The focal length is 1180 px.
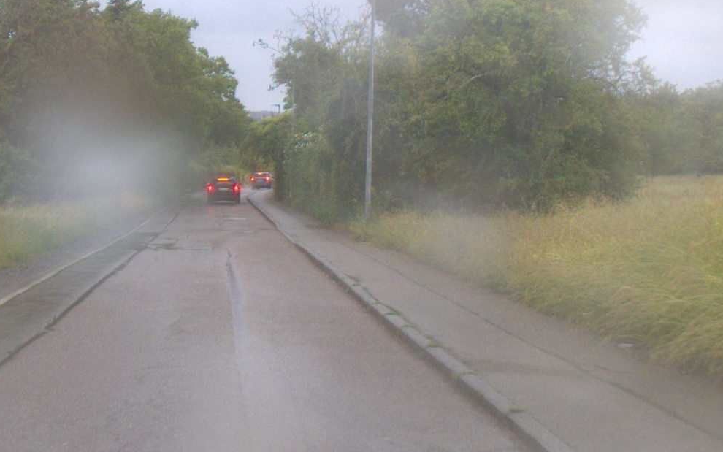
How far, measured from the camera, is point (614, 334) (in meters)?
10.1

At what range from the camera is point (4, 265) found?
20910mm

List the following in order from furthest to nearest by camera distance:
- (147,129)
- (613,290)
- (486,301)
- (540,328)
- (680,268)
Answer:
(147,129), (486,301), (540,328), (613,290), (680,268)

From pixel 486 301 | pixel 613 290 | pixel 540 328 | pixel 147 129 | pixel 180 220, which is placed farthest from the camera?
pixel 147 129

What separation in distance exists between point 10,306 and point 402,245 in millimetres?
10725

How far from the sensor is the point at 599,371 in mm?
9138

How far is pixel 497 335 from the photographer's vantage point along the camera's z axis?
11.3 m

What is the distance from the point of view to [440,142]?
28758 mm

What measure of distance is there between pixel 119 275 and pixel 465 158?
11.5 meters

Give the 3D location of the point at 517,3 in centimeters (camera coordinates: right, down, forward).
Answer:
(335, -460, 2578)

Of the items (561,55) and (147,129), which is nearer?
(561,55)

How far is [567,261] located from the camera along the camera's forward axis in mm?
12207

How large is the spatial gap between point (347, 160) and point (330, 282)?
62.2 ft

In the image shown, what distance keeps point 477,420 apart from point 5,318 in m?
7.30

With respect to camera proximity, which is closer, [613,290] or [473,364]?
[473,364]

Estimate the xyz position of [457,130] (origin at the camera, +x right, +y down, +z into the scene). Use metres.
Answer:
(2.27, -2.17, 28.35)

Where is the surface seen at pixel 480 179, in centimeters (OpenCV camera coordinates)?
(283, -107, 2870)

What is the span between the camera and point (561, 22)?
2570cm

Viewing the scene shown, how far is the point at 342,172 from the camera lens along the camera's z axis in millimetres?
37073

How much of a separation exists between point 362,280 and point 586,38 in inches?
448

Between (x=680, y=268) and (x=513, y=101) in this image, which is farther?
(x=513, y=101)

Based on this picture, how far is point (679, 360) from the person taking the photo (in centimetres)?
974

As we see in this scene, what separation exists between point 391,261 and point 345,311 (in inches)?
250
